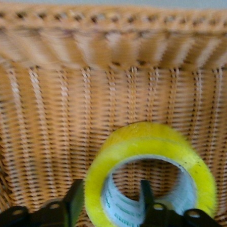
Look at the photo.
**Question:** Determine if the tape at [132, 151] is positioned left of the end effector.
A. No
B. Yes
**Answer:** A

